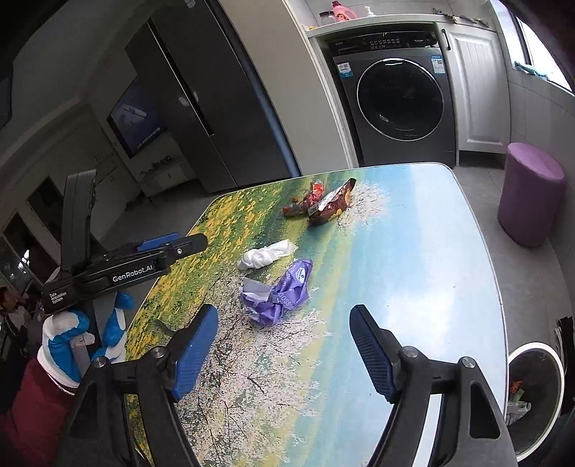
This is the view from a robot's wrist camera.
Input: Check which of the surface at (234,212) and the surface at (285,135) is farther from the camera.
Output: surface at (285,135)
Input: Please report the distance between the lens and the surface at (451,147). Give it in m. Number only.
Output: 0.88
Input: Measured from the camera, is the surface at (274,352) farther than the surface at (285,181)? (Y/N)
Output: N
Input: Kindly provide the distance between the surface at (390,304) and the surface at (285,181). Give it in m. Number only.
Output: 0.37
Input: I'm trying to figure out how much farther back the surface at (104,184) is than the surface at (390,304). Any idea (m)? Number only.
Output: 2.95
